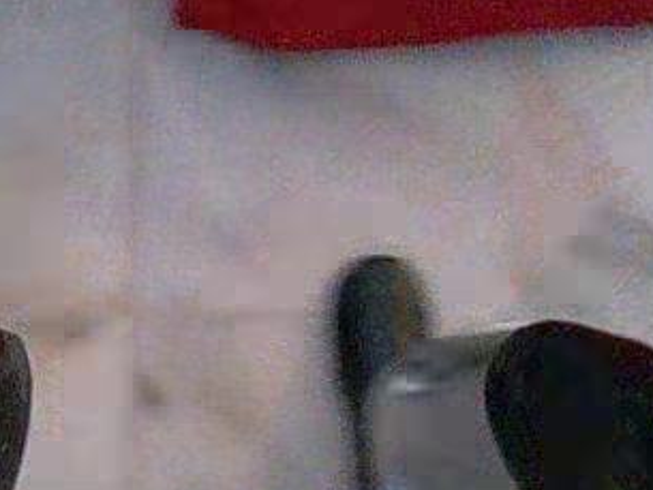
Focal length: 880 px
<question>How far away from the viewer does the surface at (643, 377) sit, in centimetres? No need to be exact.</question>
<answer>Roughly 8 centimetres from the viewpoint.</answer>
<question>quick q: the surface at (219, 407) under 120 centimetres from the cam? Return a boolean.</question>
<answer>True</answer>
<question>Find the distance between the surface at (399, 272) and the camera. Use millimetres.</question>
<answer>I'd say 614 millimetres.</answer>
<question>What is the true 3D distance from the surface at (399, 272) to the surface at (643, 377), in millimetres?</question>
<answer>Approximately 531 millimetres.</answer>
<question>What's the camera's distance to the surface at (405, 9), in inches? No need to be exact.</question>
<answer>Close to 22 inches.</answer>
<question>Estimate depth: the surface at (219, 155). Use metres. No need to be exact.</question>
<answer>It's about 0.61 metres away.</answer>
